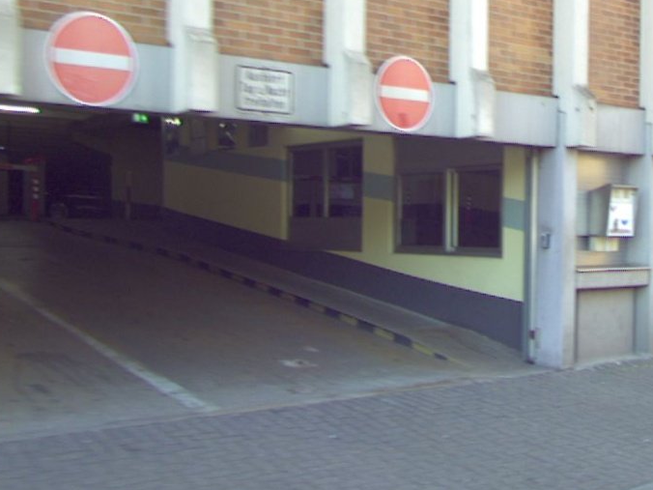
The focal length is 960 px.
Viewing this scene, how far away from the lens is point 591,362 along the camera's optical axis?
9215 millimetres

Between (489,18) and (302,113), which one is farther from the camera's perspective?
(489,18)

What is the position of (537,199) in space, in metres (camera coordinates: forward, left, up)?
(9.25, -2.08, 0.42)

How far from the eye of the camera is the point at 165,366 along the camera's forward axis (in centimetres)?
844

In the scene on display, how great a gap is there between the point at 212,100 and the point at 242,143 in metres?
8.19

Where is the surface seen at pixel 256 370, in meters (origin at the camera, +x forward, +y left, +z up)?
(8.38, 0.58, -1.04)

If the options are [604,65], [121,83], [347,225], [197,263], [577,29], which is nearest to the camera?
[121,83]

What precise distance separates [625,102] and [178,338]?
4986 mm

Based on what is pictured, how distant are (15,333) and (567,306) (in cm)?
514

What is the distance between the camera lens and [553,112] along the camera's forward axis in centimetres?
888

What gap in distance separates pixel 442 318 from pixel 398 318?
1.66 ft

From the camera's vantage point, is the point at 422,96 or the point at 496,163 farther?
the point at 496,163

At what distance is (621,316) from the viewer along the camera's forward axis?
31.6 ft

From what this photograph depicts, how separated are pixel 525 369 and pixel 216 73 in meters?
3.94

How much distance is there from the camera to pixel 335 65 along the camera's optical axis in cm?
748

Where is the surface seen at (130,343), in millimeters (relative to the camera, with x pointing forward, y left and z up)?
(9152, 1786, -874)

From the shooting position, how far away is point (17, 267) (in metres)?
12.7

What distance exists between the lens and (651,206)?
9.68 meters

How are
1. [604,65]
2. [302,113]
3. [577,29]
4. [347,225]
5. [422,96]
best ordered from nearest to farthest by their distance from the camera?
[302,113]
[422,96]
[577,29]
[604,65]
[347,225]

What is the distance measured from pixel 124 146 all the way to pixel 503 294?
54.3ft

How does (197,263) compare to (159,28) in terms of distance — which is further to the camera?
(197,263)

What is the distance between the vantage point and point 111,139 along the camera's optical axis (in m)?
24.7

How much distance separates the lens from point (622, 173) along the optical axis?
9820 mm
